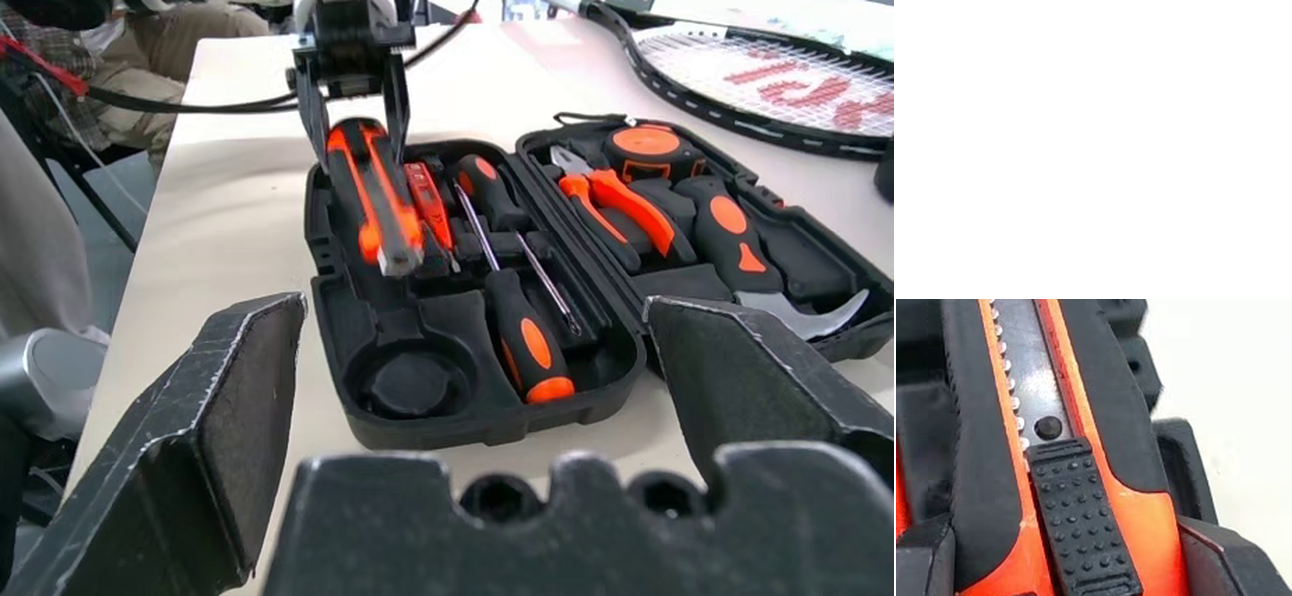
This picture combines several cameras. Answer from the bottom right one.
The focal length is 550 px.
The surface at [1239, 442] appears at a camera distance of 17.6 cm.
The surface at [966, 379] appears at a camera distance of 10.2 cm.
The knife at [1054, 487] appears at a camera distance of 9.0 cm.
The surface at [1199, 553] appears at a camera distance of 8.1 cm.
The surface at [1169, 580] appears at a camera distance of 8.5 cm.
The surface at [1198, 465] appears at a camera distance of 13.8 cm.
